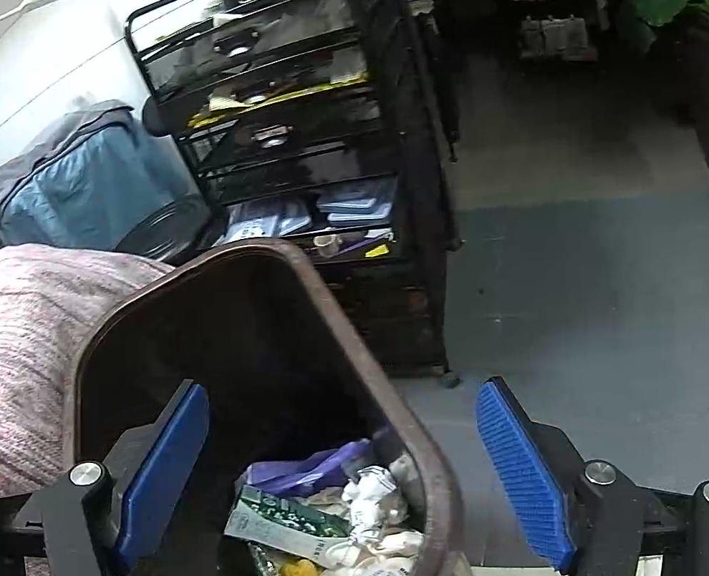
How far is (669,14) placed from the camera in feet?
3.356

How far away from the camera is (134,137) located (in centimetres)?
105.8

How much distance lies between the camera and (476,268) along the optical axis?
1214mm

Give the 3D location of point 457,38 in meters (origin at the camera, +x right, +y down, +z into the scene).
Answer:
(0.767, -1.818, 2.795)

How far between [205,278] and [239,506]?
0.217m

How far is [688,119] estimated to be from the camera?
58.55 inches

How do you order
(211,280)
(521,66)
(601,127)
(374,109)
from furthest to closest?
(521,66) → (601,127) → (374,109) → (211,280)

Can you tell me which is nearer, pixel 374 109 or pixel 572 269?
pixel 374 109

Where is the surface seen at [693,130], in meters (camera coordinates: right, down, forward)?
(1.493, -0.673, 1.417)

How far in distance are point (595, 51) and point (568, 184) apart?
1350 mm

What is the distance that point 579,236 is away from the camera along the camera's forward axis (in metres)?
1.186

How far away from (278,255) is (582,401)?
78.4cm

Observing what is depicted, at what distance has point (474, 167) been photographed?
64.21 inches

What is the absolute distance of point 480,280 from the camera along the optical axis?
117.2cm

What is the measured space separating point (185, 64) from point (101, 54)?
2.657 ft

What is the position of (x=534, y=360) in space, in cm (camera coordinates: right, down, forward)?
(41.1, 16.6, 94.0)

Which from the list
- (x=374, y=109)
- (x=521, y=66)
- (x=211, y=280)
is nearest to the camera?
(x=211, y=280)

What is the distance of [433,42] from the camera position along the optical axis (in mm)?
1703

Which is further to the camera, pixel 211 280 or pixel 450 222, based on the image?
pixel 450 222

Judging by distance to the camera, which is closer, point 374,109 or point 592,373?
point 374,109

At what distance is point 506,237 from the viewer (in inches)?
50.10

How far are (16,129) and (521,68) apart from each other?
2691 millimetres

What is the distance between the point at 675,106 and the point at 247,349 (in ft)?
7.410
